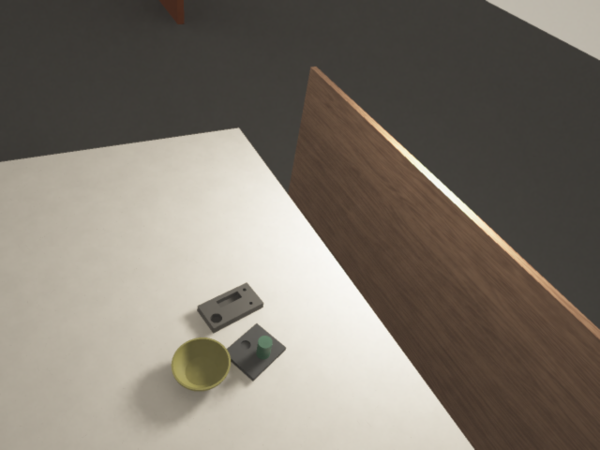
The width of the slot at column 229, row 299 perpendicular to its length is 0.019m.
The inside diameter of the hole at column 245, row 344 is 0.020m.
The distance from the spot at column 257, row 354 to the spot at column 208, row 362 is 0.089m.
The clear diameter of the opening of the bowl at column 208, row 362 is 0.096m.
